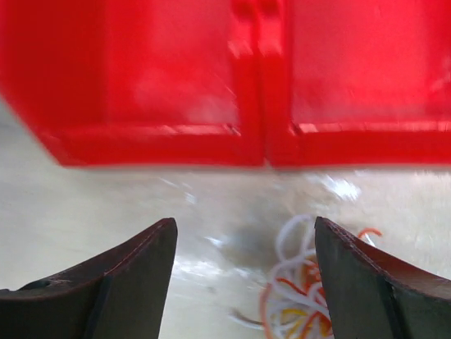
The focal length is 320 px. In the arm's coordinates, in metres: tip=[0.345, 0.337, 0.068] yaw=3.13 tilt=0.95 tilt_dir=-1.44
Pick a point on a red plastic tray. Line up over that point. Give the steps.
Red plastic tray: pixel (304, 92)
Going straight down, the gripper lands at: (259, 221)
Error right in the image ≈ 0.027 m
Error up in the image ≈ 0.075 m
Image right, in the arm's axes = (cos(yaw), sin(yaw)) = (cos(3.13), sin(3.13)) = (-1.000, 0.012)
Image up, in the arm's axes = (-sin(yaw), cos(yaw)) = (-0.012, -1.000)
Move = error right × image right + error up × image up = 0.027 × (-1.000, 0.012) + 0.075 × (-0.012, -1.000) = (-0.028, -0.075) m
Target = tip + move = (0.345, 0.337) + (-0.028, -0.075) = (0.317, 0.262) m
Length of the move = √((-0.028)² + (-0.075)²) = 0.080 m
Lined up to begin with (within 0.02 m)? 0.080 ≥ 0.02, so no
